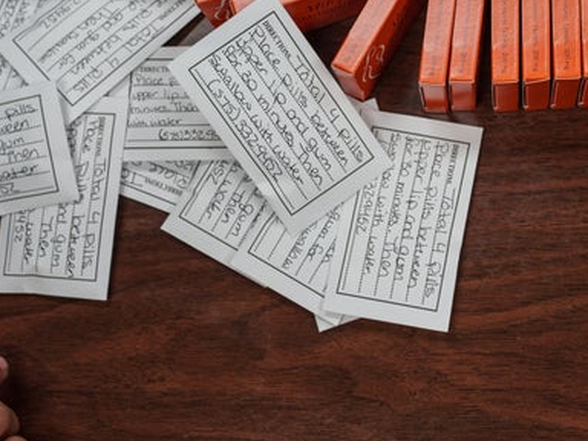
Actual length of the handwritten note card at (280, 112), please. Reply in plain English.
The real-world length of the handwritten note card at (280, 112) comes to approximately 8.8 centimetres.
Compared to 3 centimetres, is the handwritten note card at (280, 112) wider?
Yes.
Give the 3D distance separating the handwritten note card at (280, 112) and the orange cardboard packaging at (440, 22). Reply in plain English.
The estimated distance from the orange cardboard packaging at (440, 22) to the handwritten note card at (280, 112) is 7.6 centimetres.
